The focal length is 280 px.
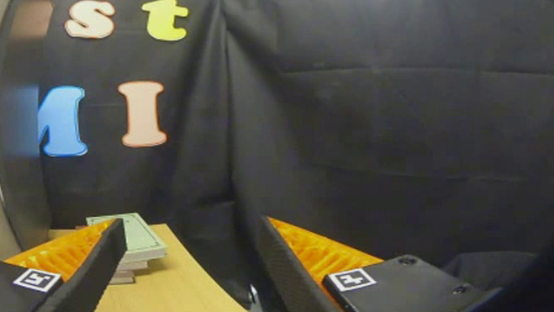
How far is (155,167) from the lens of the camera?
0.89 m

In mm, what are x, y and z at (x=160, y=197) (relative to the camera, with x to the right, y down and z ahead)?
(-407, 170, 917)

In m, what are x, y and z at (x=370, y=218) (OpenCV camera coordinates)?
(0.286, 0.198, 0.765)

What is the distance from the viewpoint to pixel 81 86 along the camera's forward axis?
698mm

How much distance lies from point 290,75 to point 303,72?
45mm

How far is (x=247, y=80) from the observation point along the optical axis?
36.39 inches

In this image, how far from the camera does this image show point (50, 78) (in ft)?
2.04

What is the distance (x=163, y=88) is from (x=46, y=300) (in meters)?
0.94

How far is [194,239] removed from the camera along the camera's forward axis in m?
0.95

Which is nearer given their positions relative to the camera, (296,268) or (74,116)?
(296,268)

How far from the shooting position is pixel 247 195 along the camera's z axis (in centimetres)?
95.4

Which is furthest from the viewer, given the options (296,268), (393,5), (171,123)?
(171,123)

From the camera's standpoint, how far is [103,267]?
0.10m

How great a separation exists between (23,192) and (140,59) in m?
0.66

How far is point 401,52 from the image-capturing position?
0.67 meters

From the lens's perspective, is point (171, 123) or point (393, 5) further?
point (171, 123)

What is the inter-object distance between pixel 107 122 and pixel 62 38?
379 millimetres

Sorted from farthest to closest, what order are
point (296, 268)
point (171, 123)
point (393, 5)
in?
1. point (171, 123)
2. point (393, 5)
3. point (296, 268)

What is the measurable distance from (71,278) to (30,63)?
575 millimetres

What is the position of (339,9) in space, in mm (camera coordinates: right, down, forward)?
(233, -492, 737)

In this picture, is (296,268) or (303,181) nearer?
(296,268)

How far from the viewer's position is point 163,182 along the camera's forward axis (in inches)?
36.09

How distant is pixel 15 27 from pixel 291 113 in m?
0.76
